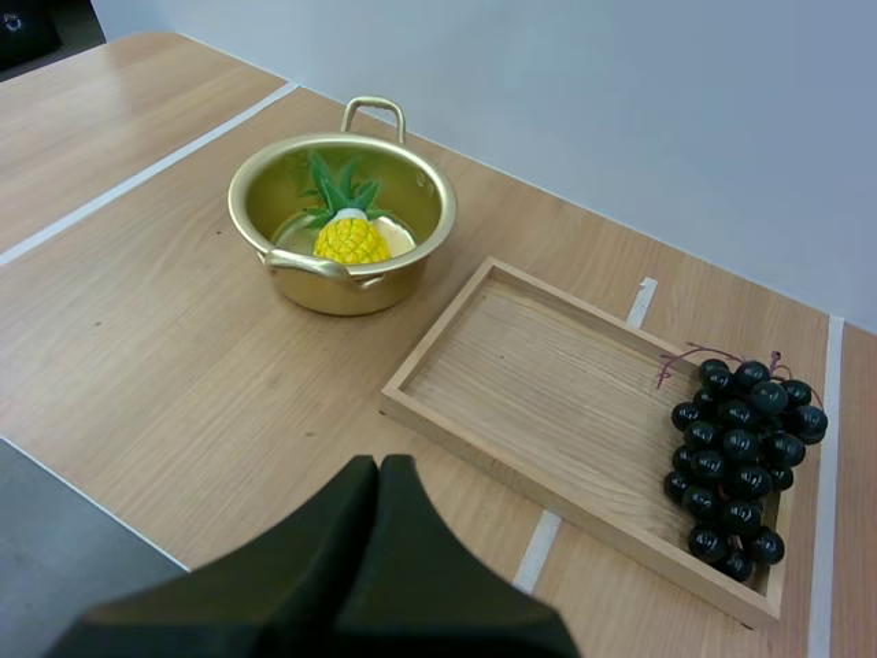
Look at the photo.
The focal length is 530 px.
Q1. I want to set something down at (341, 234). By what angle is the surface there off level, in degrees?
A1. 20°

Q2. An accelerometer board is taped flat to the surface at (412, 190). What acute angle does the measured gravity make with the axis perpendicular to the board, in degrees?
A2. 82°

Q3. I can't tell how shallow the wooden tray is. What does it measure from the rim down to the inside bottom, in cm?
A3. 1.6 cm

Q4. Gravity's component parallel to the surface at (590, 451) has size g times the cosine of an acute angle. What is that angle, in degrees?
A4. 90°

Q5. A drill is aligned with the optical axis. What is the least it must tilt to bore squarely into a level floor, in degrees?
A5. 39°

